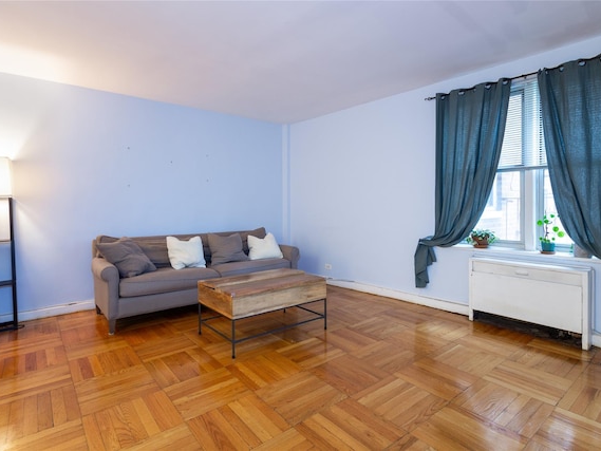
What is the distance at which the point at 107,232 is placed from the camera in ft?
13.2

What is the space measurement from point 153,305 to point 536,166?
12.3 feet

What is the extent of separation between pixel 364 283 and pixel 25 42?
4.07 m

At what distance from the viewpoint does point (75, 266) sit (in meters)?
3.82

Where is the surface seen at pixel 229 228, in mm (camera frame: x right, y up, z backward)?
(-1006, -45, -4990)

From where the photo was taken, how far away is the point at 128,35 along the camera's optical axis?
2614 millimetres

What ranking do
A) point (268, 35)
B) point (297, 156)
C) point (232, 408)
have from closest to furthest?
point (232, 408), point (268, 35), point (297, 156)

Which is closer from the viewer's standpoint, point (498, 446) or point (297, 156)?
point (498, 446)

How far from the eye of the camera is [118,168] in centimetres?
407

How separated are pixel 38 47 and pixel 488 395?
4091 millimetres

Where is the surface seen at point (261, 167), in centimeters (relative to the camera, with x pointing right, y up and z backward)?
(-59, 88, -532)

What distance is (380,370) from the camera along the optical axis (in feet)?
7.82

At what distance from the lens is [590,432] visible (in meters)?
1.70

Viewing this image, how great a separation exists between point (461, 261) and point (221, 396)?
8.77 feet

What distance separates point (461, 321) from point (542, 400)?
4.49 feet

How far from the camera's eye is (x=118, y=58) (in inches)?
119

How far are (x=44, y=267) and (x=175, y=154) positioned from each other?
6.18 feet

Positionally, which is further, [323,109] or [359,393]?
[323,109]

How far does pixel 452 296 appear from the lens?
3632 mm

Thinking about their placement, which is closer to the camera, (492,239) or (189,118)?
(492,239)

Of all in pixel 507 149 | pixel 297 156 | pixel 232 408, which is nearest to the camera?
pixel 232 408

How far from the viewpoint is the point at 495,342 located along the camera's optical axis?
2826mm

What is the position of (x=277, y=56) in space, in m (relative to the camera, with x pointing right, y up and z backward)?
(-0.20, 1.46, -3.02)
